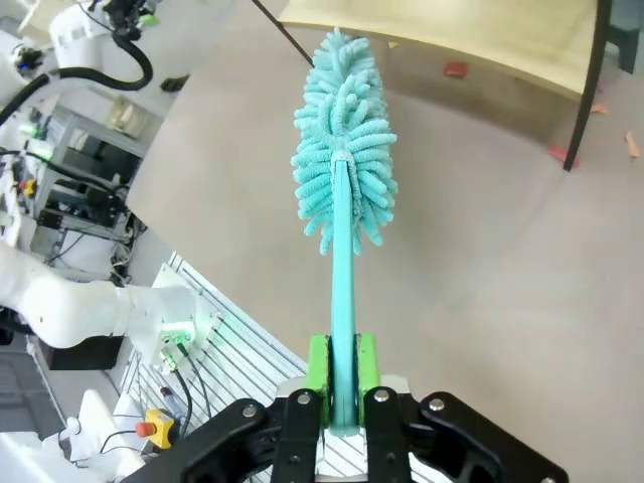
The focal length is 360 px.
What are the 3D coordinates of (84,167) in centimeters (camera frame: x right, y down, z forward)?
(-157.6, -55.5, 202.6)

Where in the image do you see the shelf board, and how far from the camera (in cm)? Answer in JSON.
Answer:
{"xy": [483, 30], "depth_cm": 29.4}

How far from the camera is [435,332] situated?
1.398 ft

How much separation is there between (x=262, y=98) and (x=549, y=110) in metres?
0.489

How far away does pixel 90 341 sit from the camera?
5.841 ft

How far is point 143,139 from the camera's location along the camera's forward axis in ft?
7.335

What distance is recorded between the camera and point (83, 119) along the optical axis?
159.2cm

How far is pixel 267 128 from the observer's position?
2.005 feet

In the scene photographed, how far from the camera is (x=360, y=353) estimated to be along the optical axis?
0.432 feet

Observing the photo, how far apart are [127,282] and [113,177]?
0.664 m

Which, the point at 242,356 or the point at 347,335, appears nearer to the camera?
the point at 347,335

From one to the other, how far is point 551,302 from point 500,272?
7.5cm

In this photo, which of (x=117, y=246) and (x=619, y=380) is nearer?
(x=619, y=380)

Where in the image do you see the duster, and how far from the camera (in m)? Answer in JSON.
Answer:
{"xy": [343, 140], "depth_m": 0.211}

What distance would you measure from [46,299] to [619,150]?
2.793 ft

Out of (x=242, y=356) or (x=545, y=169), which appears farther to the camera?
(x=242, y=356)

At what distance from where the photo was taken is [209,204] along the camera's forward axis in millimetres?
641

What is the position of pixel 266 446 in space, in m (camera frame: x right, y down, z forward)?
(-0.017, 0.059, 0.099)

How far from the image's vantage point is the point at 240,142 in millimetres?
633
